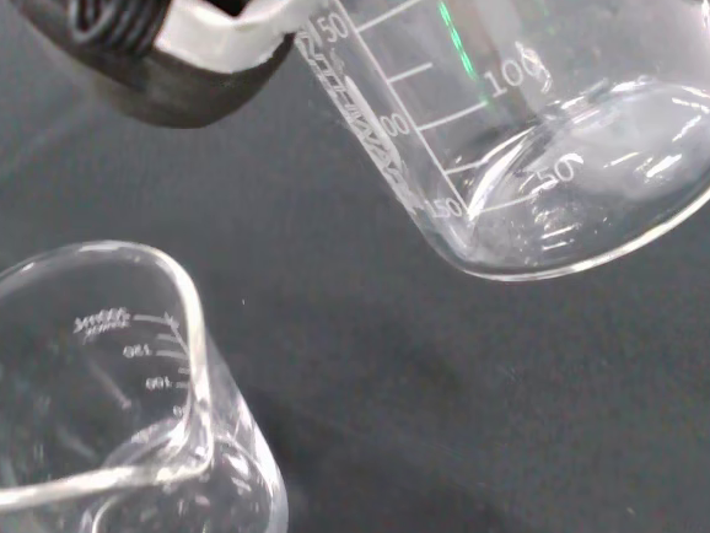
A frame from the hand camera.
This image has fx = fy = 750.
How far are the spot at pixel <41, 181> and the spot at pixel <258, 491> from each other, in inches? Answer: roughly 9.0 inches
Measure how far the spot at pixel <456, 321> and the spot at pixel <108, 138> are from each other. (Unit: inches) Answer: Approximately 8.5 inches.
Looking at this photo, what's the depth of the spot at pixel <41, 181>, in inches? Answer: Somewhere near 14.7 inches.
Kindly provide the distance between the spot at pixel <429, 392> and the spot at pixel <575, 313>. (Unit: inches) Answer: About 2.4 inches, straight-line.
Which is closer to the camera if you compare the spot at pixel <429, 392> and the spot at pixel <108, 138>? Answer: Going with the spot at pixel <429, 392>.
